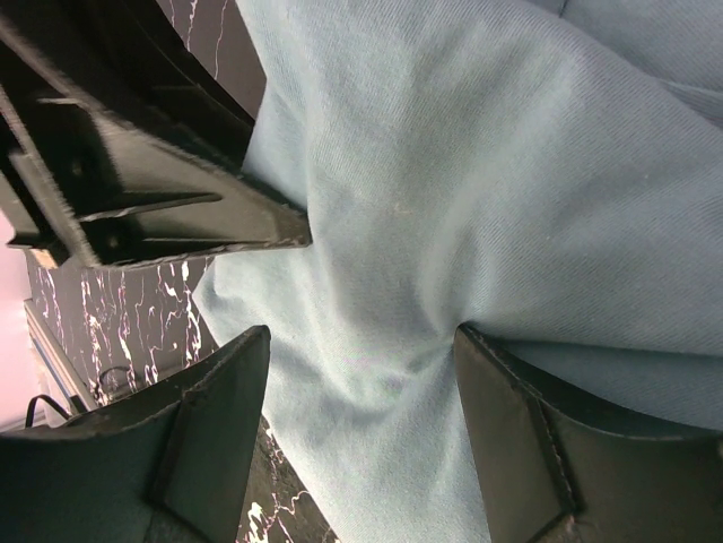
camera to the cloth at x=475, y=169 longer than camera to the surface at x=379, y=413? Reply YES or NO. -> NO
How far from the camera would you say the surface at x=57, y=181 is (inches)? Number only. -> 5.5
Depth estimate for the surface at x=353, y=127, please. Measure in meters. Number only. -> 0.129
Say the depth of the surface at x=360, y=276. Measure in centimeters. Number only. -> 14.6
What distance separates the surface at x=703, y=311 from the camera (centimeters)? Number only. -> 10.0
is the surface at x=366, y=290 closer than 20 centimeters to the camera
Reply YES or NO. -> YES
